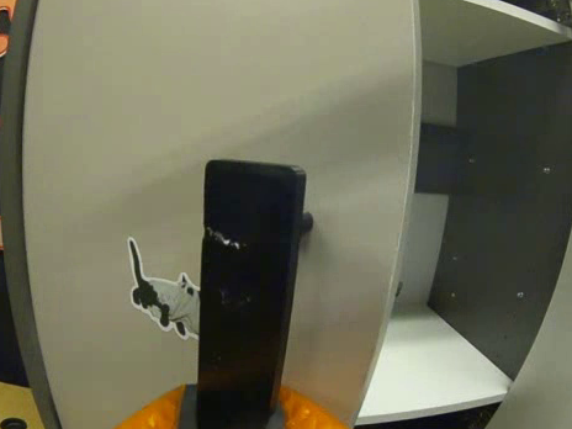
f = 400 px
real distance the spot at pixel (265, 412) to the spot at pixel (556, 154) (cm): 16.5
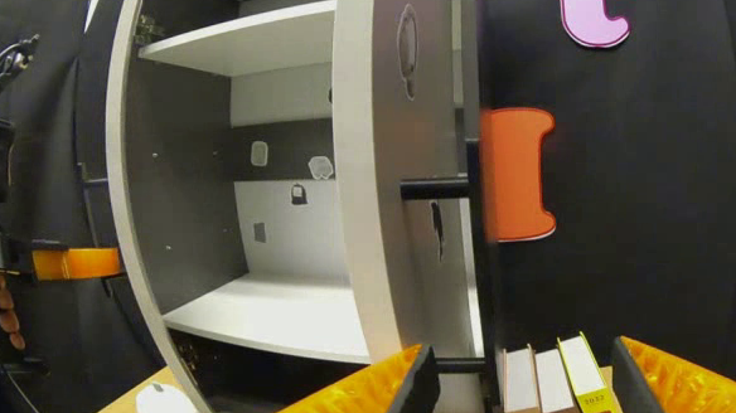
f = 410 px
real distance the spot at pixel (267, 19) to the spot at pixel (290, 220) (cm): 20.2
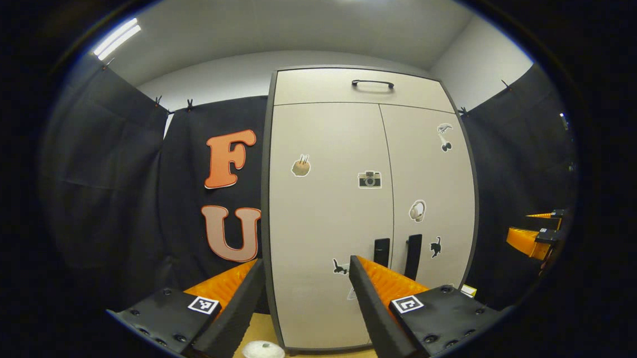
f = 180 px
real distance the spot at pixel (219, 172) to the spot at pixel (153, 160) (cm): 41.4
